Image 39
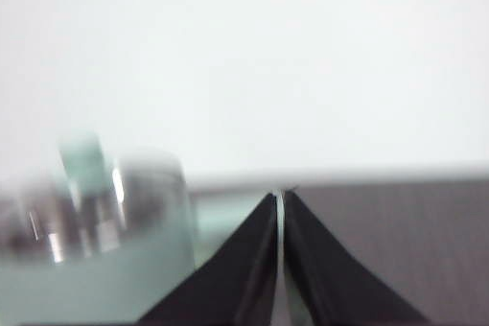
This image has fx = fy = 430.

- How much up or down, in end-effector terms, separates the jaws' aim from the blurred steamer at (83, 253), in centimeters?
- Just 12.9 cm down.
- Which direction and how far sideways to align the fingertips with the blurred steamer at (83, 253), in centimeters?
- 13.2 cm left, more or less.
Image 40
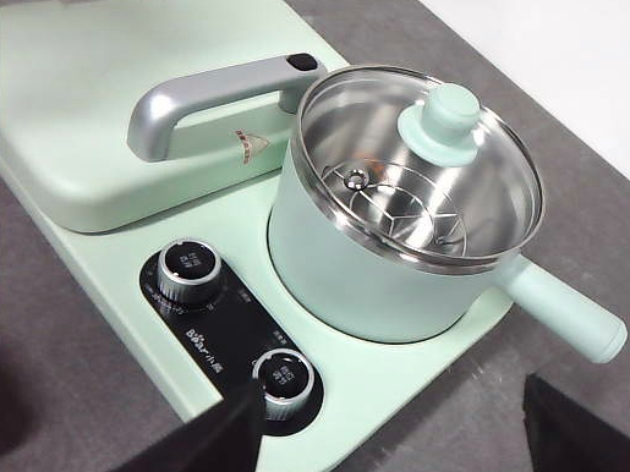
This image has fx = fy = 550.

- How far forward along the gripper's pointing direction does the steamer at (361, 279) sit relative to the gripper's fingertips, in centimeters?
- About 17.3 cm.
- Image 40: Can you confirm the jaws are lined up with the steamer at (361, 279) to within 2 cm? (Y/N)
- N
